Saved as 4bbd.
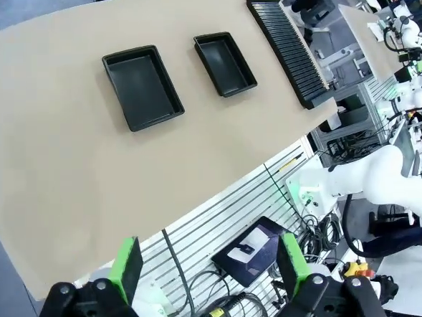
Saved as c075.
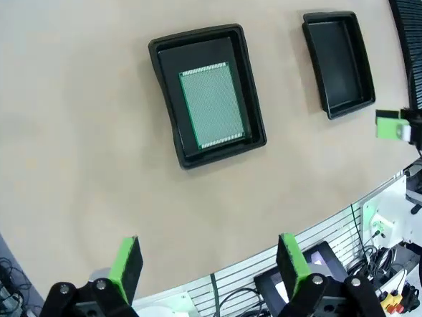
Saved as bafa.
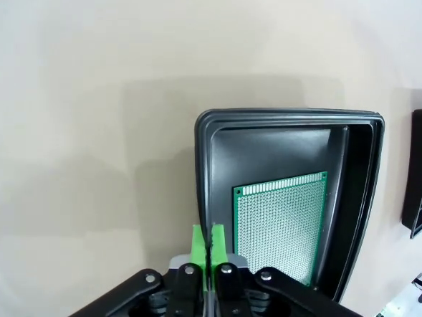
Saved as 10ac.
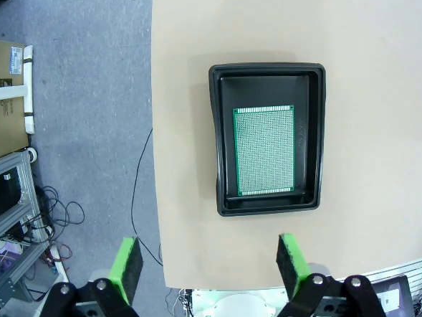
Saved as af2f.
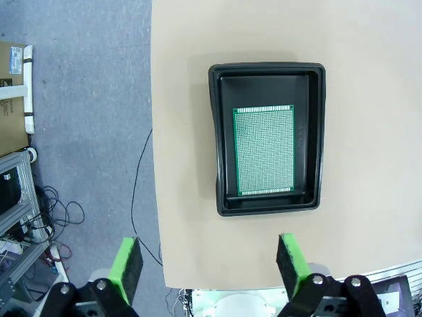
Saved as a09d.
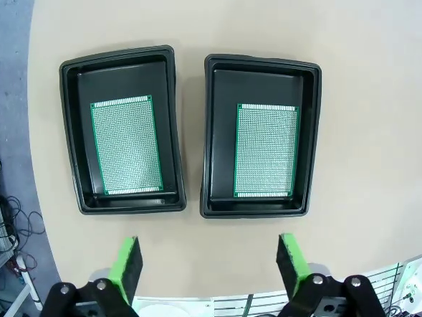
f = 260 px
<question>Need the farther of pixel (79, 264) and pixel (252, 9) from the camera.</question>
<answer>Comparing pixel (79, 264) with pixel (252, 9), the object at greater depth is pixel (79, 264).</answer>
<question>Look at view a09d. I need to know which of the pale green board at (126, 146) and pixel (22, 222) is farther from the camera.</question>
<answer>Of the two, the pale green board at (126, 146) and pixel (22, 222), the farther is pixel (22, 222).</answer>
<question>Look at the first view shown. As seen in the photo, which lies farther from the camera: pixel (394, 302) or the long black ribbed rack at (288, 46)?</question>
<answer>Ranking pixel (394, 302) and the long black ribbed rack at (288, 46) by depth, the farther comes out as pixel (394, 302).</answer>
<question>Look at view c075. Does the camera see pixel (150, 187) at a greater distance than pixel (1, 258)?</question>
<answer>Nope</answer>
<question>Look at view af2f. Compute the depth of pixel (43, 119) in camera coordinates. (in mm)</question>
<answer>Measured from the camera, pixel (43, 119) is 1200mm away.</answer>
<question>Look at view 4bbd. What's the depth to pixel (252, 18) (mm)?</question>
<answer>The picture puts pixel (252, 18) at a depth of 829mm.</answer>
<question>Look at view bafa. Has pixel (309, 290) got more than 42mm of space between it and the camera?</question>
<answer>Yep</answer>
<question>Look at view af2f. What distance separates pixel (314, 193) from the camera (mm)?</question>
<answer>In camera coordinates, pixel (314, 193) has a depth of 323mm.</answer>
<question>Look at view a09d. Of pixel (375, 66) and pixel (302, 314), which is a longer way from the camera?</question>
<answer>Of pixel (375, 66) and pixel (302, 314), the one sitting further away is pixel (375, 66).</answer>
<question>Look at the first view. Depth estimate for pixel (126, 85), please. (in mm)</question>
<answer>In camera coordinates, pixel (126, 85) has a depth of 558mm.</answer>
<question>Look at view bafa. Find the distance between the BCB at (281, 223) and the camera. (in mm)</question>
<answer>By my estimate, the BCB at (281, 223) is 169mm from the camera.</answer>
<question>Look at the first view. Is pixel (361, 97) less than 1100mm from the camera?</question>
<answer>Nope</answer>
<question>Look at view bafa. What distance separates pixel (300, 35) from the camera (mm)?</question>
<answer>The range from the camera to pixel (300, 35) is 180mm.</answer>
